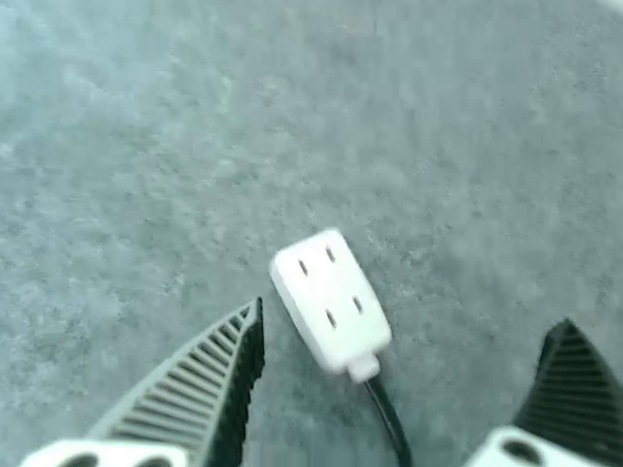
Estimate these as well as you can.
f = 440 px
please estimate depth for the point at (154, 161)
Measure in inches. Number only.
6.4

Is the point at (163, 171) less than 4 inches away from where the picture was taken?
No.

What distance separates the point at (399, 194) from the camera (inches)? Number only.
6.9

